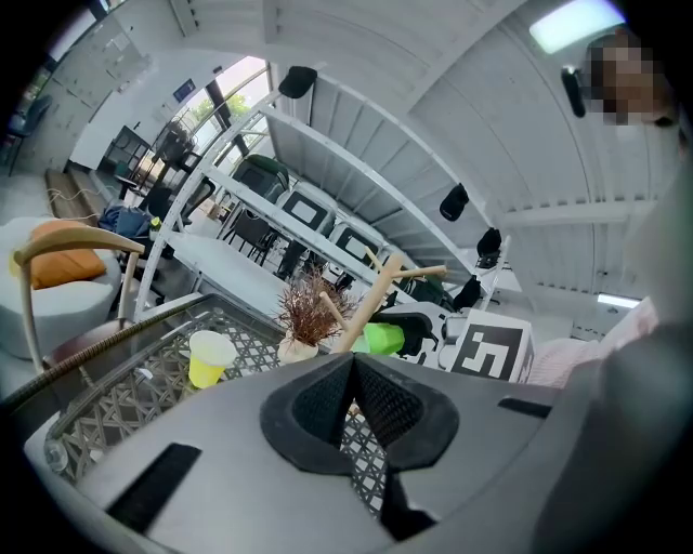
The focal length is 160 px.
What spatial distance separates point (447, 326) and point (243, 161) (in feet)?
3.675

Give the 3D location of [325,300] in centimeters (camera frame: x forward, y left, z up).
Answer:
(17.9, 2.8, -2.9)

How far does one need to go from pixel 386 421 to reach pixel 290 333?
37.4 cm

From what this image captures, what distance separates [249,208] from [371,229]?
0.941 meters

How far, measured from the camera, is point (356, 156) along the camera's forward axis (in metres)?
1.213

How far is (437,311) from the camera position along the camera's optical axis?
0.199 meters

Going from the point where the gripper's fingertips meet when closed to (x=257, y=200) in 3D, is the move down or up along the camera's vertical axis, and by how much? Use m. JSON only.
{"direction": "up", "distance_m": 0.366}

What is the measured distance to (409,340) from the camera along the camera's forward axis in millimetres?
805

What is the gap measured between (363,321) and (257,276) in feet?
3.114

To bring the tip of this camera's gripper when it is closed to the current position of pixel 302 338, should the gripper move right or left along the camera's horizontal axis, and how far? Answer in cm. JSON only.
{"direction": "left", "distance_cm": 12.5}

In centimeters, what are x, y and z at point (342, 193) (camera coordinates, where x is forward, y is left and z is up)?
(111.7, 5.6, 59.0)

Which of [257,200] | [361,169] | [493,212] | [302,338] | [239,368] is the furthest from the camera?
[493,212]

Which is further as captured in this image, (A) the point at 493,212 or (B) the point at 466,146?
(A) the point at 493,212

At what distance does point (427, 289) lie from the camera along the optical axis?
1.042m

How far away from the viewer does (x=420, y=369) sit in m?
0.079

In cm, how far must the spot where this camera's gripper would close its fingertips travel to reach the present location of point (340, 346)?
10.7

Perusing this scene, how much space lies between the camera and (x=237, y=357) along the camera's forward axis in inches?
12.10

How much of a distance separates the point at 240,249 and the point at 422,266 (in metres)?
2.450

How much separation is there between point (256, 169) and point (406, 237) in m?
1.082

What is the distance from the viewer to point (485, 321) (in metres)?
0.122

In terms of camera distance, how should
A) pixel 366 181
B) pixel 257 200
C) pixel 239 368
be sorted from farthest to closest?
pixel 366 181
pixel 257 200
pixel 239 368

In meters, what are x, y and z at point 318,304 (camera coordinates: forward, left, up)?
(0.351, 0.069, -0.067)

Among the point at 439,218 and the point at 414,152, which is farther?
the point at 439,218

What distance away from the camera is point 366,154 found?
3.717 ft

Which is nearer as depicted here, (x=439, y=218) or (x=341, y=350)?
(x=341, y=350)

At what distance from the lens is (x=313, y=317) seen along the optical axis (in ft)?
1.166

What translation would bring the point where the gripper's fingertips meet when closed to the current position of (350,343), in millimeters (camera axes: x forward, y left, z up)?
(95, 8, -38)
